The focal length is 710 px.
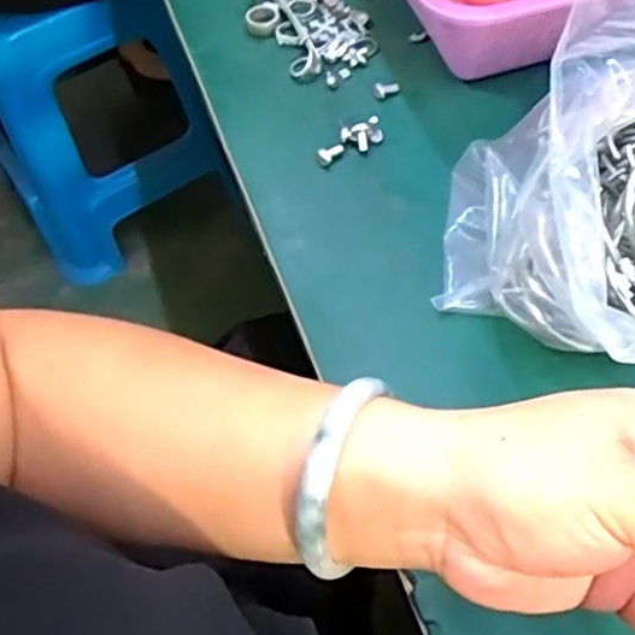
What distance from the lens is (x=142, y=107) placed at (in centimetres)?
153.3

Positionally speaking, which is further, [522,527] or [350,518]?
[350,518]

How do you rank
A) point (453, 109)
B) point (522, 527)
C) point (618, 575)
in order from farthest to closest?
point (453, 109) → point (618, 575) → point (522, 527)

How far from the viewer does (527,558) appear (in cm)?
20.6

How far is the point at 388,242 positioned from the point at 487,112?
0.13 metres

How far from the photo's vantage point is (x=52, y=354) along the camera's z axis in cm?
29.9

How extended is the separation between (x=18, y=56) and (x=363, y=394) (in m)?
0.95

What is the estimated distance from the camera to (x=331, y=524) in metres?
0.24

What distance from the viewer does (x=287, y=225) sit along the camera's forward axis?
1.404 feet

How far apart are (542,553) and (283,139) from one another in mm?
330

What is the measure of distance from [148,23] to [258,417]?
93.0 centimetres

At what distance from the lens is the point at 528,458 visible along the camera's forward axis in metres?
0.21

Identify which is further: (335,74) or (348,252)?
(335,74)

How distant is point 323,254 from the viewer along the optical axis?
1.379ft

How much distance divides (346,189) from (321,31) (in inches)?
6.11

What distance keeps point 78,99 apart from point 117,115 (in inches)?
3.33

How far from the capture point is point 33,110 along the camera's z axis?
44.53 inches

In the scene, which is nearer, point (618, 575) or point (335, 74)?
point (618, 575)

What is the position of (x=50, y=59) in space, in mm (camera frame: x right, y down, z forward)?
(-385, -375, 1022)

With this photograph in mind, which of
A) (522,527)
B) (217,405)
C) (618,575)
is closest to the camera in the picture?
(522,527)

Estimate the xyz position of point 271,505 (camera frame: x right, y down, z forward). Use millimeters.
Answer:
(-15, 62, 252)

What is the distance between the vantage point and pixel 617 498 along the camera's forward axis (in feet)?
0.65

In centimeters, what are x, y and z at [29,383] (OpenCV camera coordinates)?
(-10.9, 2.4, 28.8)
